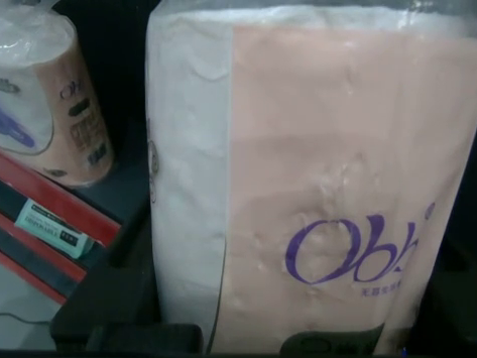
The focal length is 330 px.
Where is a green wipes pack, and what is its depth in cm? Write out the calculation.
Location: (37, 221)
Edges: (21, 211), (88, 249)
Size in pixels = √((88 - 21)² + (249 - 211)²) = 77 px
Physical size ≈ 17.2 cm
Distance from the camera = focal length · physical size / size in pixels = 330 · 17.2 / 77 = 73.7 cm
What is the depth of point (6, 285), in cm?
112.9
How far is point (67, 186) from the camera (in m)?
0.404
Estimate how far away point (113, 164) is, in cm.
43.0
